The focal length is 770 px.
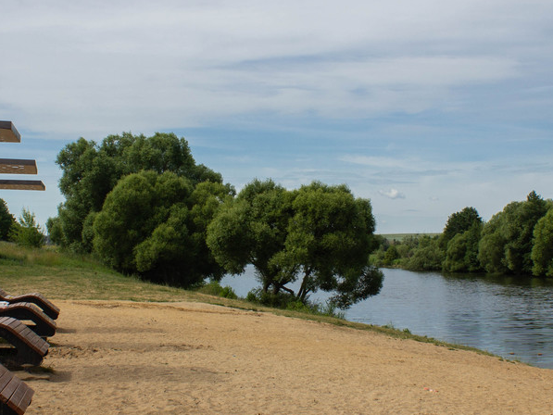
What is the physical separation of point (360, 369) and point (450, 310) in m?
31.3

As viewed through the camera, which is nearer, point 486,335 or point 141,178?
point 486,335

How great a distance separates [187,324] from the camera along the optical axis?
15436 mm

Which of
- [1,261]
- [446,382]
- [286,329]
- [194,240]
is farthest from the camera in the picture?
[194,240]

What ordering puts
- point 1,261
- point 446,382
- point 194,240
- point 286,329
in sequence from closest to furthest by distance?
1. point 446,382
2. point 286,329
3. point 1,261
4. point 194,240

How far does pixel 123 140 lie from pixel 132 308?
160 ft

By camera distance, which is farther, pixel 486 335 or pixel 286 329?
pixel 486 335

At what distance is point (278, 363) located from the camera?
35.3 feet

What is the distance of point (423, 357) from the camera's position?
1413cm

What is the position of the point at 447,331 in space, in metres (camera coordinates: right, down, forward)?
(6.56, 4.75, 29.74)

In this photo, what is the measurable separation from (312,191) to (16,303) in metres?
26.8

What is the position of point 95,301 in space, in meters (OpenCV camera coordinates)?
(-4.58, 2.38, 19.36)

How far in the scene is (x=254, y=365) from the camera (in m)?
10.4

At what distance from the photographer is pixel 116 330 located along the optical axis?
13.4 meters

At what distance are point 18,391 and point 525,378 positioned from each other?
27.8 ft

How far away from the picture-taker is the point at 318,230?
3742cm

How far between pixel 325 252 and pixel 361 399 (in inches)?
1127

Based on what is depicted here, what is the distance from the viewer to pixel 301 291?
38327 millimetres

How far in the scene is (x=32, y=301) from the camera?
13752 millimetres

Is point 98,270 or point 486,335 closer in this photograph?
point 486,335

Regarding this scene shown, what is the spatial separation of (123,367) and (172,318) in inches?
275

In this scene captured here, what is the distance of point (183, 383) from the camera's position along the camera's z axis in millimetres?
8705

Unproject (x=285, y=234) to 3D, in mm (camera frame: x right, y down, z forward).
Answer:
(442, 1370, 38496)
